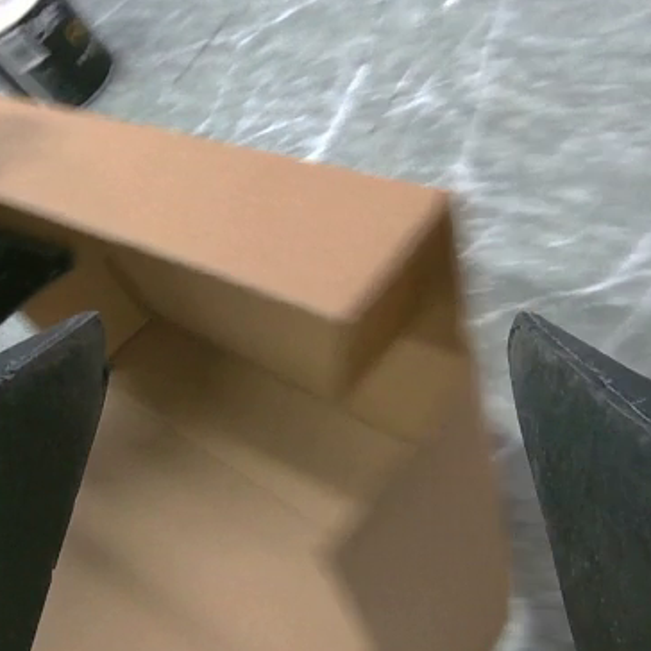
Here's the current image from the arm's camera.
Prompt: remaining end effector advance to the box at (287, 510)? Reply in plain English.
Response: Close to 4.4cm.

Prompt: Would a move to the left bring the gripper in line with the box at (287, 510)? (Y/N)
Response: Y.

